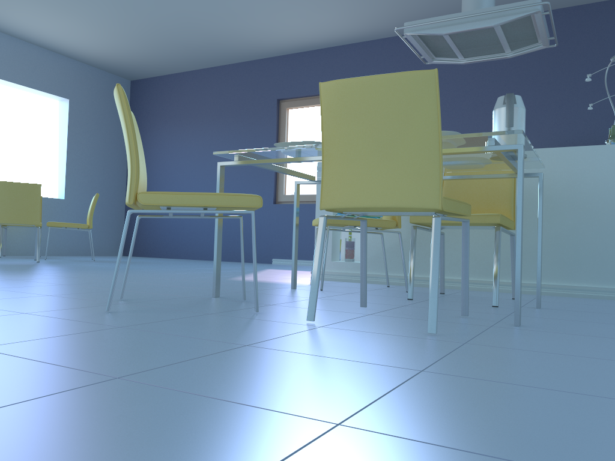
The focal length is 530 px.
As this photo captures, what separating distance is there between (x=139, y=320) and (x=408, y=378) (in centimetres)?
84

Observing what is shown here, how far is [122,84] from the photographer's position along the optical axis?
7474 mm

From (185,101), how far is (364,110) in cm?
603

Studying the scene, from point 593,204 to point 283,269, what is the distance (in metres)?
2.77

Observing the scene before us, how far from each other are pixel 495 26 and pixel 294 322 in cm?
242

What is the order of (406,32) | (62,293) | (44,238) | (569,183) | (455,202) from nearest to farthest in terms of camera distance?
(455,202), (62,293), (569,183), (406,32), (44,238)

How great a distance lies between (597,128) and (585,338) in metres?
3.98

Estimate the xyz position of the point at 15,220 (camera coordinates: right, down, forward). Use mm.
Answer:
(-2554, -87, 4666)

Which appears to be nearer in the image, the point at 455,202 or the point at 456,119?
the point at 455,202

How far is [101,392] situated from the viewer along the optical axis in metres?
0.76

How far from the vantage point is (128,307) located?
5.72ft

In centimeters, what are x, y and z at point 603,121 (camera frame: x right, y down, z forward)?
(262, -96, 471)

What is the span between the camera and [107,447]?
22.1 inches

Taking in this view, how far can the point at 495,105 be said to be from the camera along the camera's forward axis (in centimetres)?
202

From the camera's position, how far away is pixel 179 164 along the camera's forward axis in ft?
23.2

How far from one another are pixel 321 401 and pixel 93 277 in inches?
105

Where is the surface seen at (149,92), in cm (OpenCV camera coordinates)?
(-219, -192, 740)

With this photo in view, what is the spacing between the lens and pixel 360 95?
1.48 metres

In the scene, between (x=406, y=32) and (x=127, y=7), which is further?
(x=127, y=7)

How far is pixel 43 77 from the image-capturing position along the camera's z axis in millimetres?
6412

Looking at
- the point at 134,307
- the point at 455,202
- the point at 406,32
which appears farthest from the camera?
the point at 406,32

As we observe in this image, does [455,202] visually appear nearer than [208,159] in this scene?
Yes

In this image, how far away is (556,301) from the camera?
2.51m
